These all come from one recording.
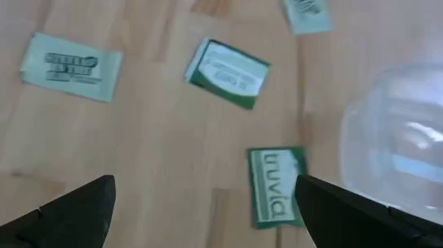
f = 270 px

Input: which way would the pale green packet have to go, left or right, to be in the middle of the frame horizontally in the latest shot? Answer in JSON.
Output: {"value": "right"}
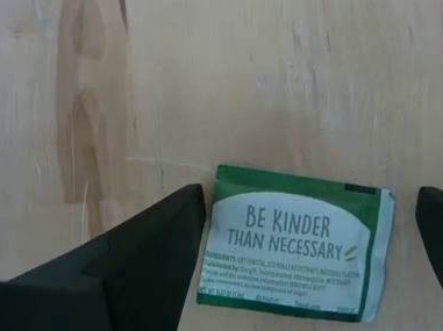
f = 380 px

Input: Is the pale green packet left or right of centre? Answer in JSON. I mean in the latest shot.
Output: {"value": "right"}
